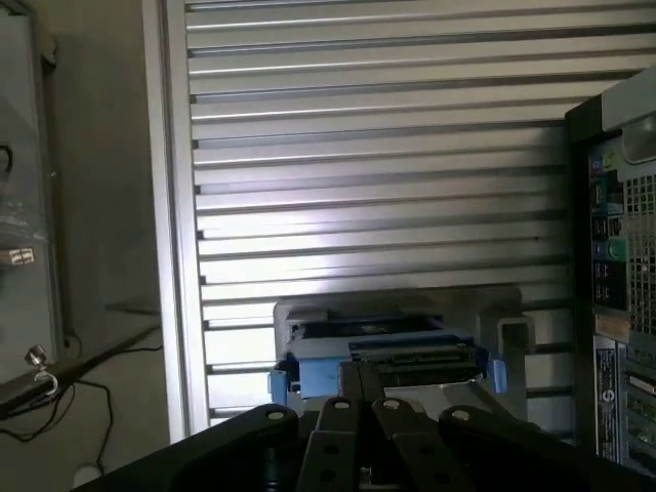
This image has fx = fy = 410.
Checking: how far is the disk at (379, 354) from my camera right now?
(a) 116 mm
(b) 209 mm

(b)

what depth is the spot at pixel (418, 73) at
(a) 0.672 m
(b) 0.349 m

(b)

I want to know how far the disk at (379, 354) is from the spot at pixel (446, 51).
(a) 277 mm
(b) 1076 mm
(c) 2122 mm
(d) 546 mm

(a)

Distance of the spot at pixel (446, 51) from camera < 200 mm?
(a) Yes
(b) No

(b)

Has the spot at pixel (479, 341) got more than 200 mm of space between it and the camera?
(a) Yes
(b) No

(a)

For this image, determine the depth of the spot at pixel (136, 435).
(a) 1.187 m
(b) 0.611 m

(a)

